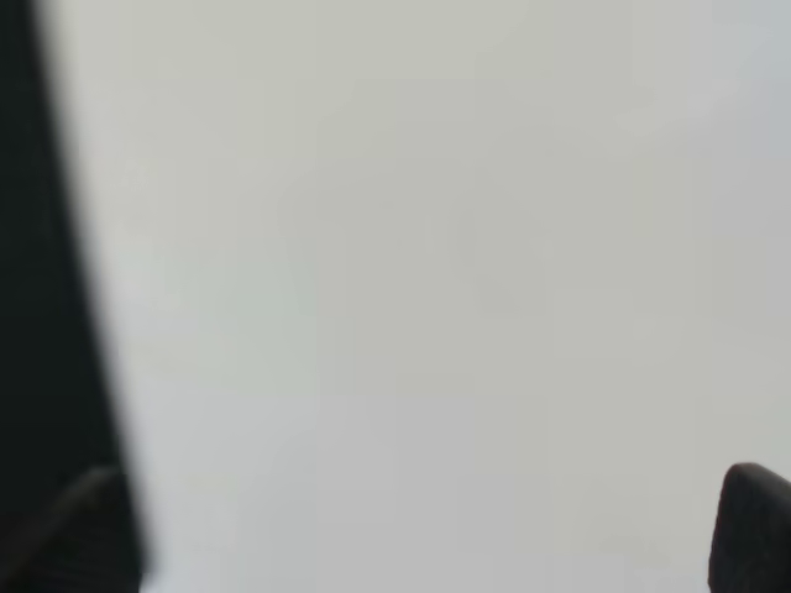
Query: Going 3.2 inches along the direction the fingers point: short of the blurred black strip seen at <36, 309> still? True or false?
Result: True.
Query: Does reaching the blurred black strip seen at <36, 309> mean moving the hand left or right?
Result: Left.
